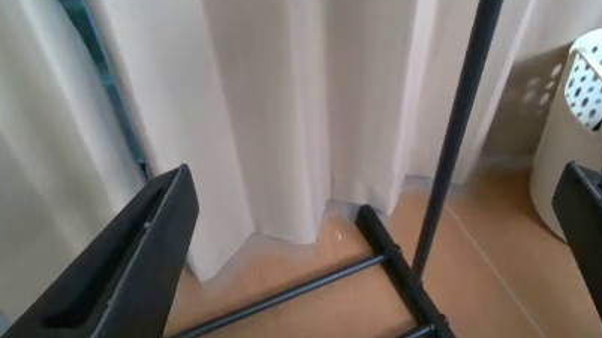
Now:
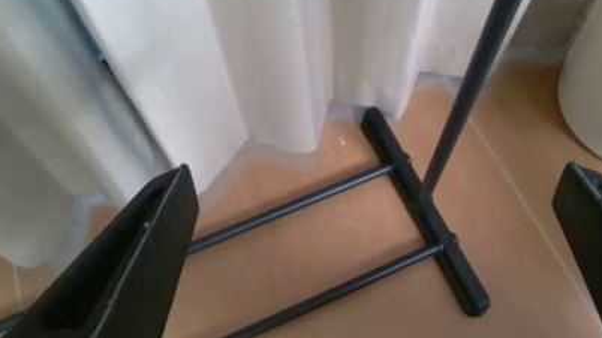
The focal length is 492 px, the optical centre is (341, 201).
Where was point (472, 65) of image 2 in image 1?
[443, 152]
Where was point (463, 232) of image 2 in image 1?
[452, 313]
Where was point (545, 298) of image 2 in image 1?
out of view
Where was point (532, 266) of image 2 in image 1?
out of view
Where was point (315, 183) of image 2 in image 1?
[314, 271]
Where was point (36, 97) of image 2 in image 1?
[84, 182]
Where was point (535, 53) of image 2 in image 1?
[507, 160]
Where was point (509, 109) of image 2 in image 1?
[488, 206]
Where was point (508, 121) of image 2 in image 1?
[487, 216]
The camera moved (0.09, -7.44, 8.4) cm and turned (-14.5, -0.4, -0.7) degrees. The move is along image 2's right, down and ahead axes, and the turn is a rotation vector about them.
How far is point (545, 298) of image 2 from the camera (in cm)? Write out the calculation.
Same point in image 1: out of view, so can't triangulate
Depth by eye ≈ 79.8 cm
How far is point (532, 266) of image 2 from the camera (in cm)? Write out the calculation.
Same point in image 1: out of view, so can't triangulate
Depth by eye ≈ 82.2 cm
